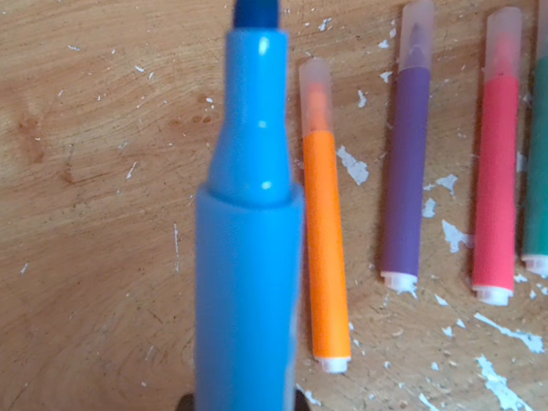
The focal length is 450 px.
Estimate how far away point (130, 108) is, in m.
0.24
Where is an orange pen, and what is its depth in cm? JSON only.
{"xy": [326, 261], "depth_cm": 19.9}
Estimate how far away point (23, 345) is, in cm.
20.7
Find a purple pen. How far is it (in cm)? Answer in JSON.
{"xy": [406, 161], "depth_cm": 20.8}
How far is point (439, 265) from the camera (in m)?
0.21
